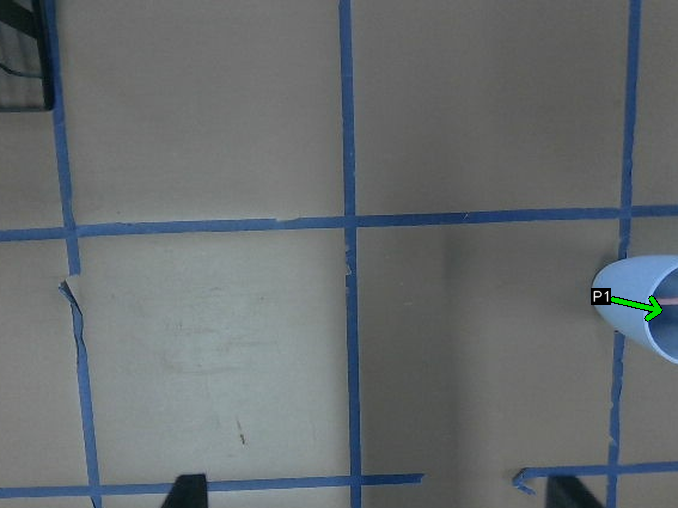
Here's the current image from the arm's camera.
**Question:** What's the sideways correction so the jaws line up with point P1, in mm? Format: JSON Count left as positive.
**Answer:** {"left_mm": -268}

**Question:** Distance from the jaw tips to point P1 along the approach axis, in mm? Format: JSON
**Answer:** {"value_mm": 320}

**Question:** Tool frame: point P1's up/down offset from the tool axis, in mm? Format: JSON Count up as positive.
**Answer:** {"up_mm": 4}

